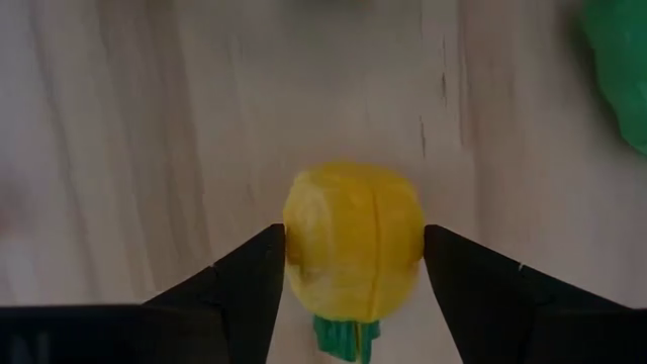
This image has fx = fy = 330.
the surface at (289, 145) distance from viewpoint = 13.3 centimeters
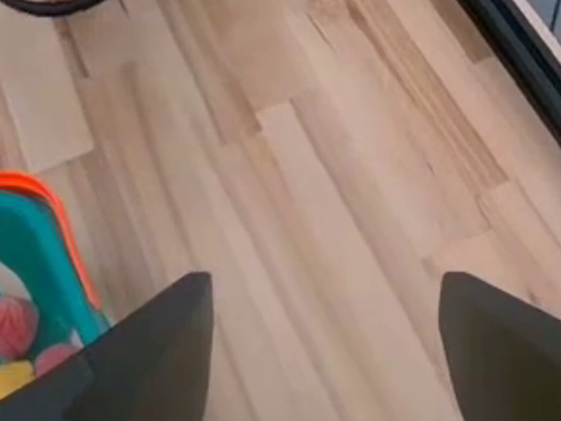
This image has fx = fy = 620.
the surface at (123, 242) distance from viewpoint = 35.3 centimeters
